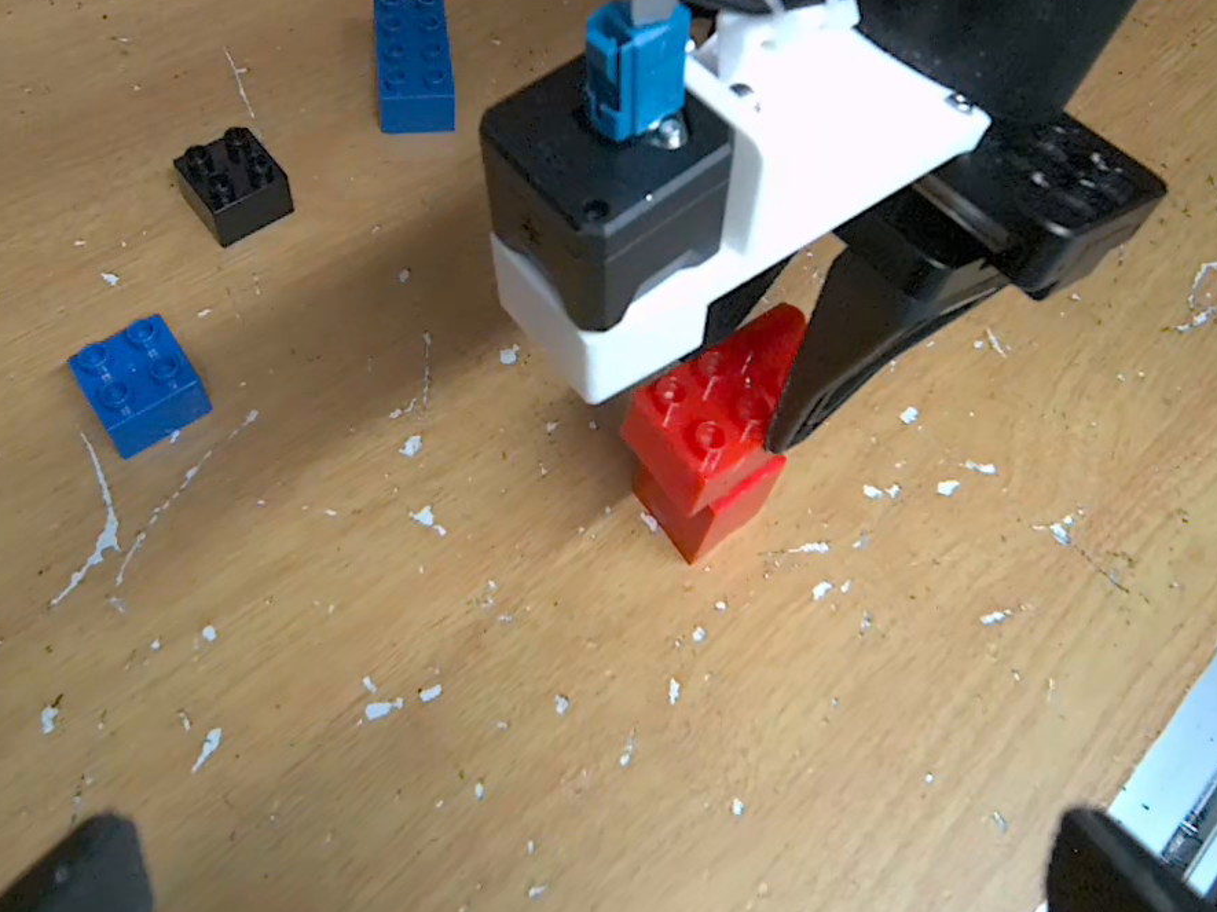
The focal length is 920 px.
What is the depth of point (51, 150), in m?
0.372
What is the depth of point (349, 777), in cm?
26.4
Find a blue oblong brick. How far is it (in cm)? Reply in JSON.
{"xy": [410, 61], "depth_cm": 39.7}
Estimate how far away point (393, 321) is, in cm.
34.9
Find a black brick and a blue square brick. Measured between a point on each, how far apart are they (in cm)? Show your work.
Black brick: at (235, 185), depth ~ 35.1 cm
Blue square brick: at (139, 384), depth ~ 30.1 cm
Offset across the image ~ 6.9 cm
Depth offset = 35.1 - 30.1 = 5.0 cm
Total distance = sqrt(offset across the image**2 + depth offset**2) = sqrt(6.9**2 + 5.0**2) = 8.5 cm
